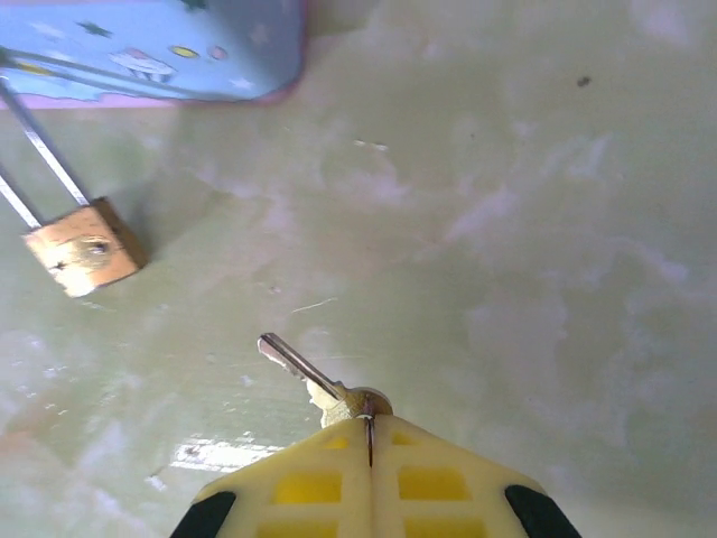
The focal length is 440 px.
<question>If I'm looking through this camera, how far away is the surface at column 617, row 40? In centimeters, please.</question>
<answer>The camera is 12.2 centimeters from the surface at column 617, row 40.</answer>
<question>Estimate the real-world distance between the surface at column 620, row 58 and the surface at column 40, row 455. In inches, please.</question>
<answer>It's about 9.2 inches.</answer>
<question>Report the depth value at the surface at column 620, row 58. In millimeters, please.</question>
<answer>About 121 millimeters from the camera.</answer>
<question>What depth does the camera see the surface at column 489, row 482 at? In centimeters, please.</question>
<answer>The camera is 6.4 centimeters from the surface at column 489, row 482.</answer>
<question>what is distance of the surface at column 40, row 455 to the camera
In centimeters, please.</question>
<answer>16.0 centimeters from the camera.</answer>
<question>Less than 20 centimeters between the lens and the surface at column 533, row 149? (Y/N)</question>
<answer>Y</answer>
